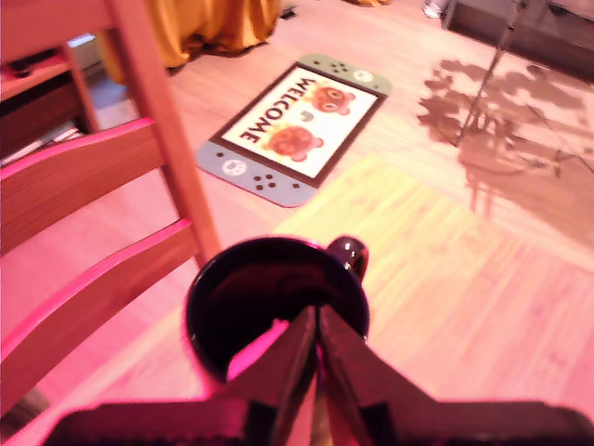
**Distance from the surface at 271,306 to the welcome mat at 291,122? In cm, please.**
Roughly 144.4 cm in a straight line.

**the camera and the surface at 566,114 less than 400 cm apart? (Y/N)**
Y

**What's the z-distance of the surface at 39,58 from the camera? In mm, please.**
The camera is 1002 mm from the surface at 39,58.

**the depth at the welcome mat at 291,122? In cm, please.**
It's about 161.3 cm away.

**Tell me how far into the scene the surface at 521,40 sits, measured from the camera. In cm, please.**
Maybe 205.2 cm.

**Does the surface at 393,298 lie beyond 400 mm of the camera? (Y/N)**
N

